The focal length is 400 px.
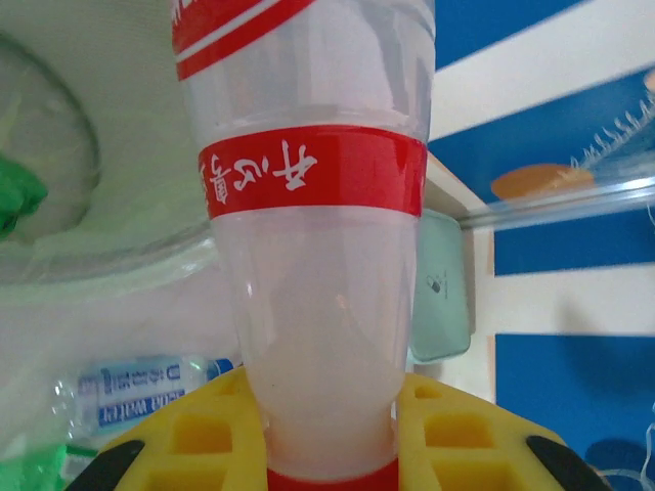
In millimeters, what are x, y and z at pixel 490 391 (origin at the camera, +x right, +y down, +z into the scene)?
(296, 267, 729)

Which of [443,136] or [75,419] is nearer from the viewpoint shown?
[75,419]

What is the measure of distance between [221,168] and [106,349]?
39.2cm

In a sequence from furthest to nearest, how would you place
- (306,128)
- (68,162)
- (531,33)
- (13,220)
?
(531,33) → (68,162) → (13,220) → (306,128)

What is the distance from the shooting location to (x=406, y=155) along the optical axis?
0.067 m

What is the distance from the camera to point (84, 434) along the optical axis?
0.319 m

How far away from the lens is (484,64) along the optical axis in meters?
0.475

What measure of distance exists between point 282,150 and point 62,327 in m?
0.392

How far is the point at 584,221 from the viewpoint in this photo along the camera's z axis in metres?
0.710

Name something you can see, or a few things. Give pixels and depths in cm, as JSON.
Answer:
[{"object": "mint case", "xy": [442, 297], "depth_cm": 70.2}]

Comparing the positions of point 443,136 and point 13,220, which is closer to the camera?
point 13,220

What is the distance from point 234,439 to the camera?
63 mm

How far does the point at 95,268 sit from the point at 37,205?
247mm

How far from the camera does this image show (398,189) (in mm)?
67

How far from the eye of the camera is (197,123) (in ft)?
0.226

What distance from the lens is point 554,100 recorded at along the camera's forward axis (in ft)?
1.687

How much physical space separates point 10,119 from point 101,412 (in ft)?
0.878

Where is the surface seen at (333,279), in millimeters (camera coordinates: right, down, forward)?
(1, 6, 64)
